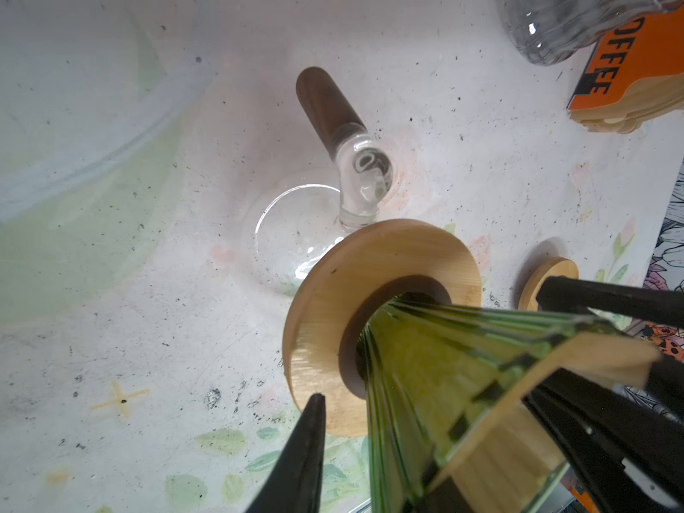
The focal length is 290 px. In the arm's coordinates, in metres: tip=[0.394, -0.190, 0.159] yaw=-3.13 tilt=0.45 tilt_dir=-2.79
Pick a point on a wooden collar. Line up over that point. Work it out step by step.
Wooden collar: at (328, 310)
Where the gripper would land: (357, 413)
Error right in the image ≈ -0.001 m
Error up in the image ≈ 0.023 m
Image right, in the arm's axes = (cos(yaw), sin(yaw)) = (cos(-3.13), sin(-3.13)) = (-1.000, -0.012)
Image up, in the arm's axes = (-sin(yaw), cos(yaw)) = (0.012, -1.000)
Move = error right × image right + error up × image up = -0.001 × (-1.000, -0.012) + 0.023 × (0.012, -1.000) = (0.001, -0.023) m
New position = tip + move = (0.394, -0.190) + (0.001, -0.023) = (0.395, -0.213) m
Length of the move = √(0.001² + (-0.023)²) = 0.023 m
Already lined up (within 0.02 m)? 0.023 ≥ 0.02, so no
